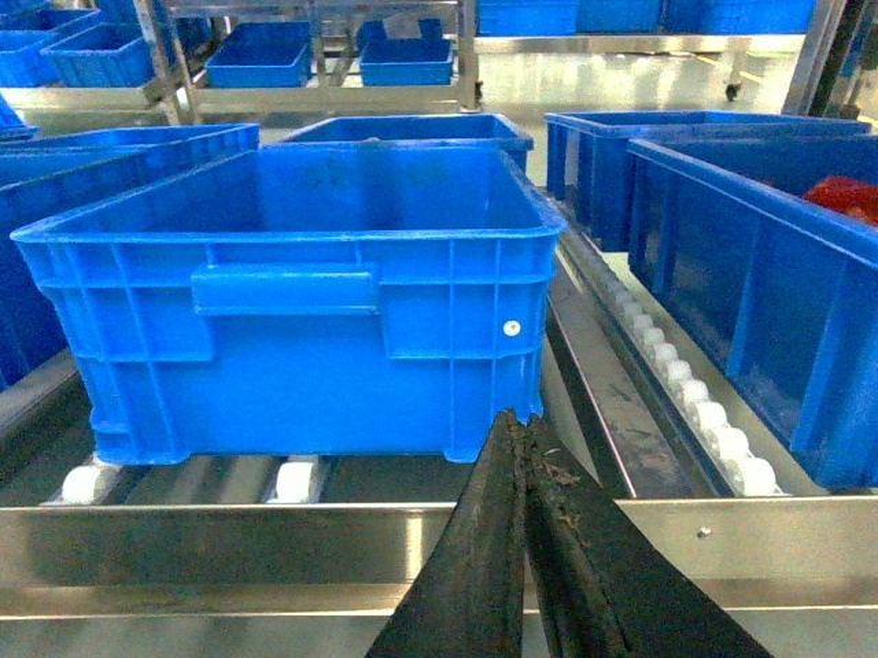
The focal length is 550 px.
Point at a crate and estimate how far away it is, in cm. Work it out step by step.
Pixel: (302, 302)
Opposite edges: (54, 304), (547, 300)
Size in pixels = √((547 - 54)² + (304 - 300)²) = 493 px
True size ≈ 29.1 cm
Distance from the camera = focal length · true size / size in pixels = 550 · 29.1 / 493 = 32.5 cm
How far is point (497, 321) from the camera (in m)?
0.32
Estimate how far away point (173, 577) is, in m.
0.32
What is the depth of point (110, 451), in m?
0.36
